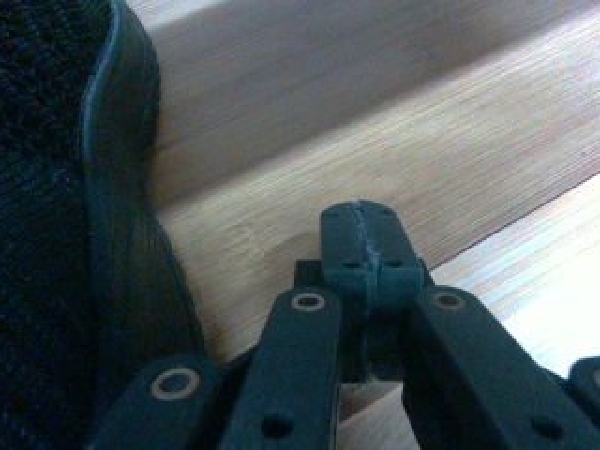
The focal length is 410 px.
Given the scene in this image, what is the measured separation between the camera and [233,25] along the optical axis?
0.576 ft

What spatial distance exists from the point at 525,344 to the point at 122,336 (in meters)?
0.095

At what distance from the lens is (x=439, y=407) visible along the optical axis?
0.061 metres

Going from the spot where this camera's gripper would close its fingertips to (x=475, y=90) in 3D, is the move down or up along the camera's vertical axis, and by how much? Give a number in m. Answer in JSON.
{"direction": "up", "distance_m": 0.055}

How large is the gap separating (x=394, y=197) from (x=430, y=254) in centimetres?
2.1

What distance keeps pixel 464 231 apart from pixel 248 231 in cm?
6.4

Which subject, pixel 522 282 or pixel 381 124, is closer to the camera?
pixel 522 282

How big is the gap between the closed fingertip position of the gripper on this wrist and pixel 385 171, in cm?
3.3

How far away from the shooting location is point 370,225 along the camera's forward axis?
90 mm

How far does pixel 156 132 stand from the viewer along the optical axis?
0.151m

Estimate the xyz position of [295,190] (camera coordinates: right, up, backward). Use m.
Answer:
(-0.001, 0.011, -0.131)

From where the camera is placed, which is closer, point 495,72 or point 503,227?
point 503,227

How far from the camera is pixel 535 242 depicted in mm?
112

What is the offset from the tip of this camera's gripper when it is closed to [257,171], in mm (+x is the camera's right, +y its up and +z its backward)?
(-28, 25, -23)

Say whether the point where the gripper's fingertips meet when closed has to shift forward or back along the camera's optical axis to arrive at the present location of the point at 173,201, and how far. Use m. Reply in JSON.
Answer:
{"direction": "forward", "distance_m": 0.022}

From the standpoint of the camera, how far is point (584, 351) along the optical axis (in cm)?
9.9

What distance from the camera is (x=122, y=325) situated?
0.083 meters

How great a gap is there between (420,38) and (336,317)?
0.133 metres

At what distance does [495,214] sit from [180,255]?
9.5 centimetres

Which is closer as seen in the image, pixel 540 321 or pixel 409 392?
pixel 409 392

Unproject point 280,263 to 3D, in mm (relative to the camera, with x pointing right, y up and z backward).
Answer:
(-6, -11, -119)

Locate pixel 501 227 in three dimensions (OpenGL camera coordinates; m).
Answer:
(0.059, -0.001, -0.116)

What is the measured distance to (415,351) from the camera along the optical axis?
0.233 ft

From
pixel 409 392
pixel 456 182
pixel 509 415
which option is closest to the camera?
pixel 509 415

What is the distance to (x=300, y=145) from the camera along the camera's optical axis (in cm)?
14.0

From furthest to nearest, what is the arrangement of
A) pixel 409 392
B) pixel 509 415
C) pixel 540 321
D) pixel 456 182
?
pixel 456 182 > pixel 540 321 > pixel 409 392 > pixel 509 415

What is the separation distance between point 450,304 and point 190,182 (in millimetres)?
97
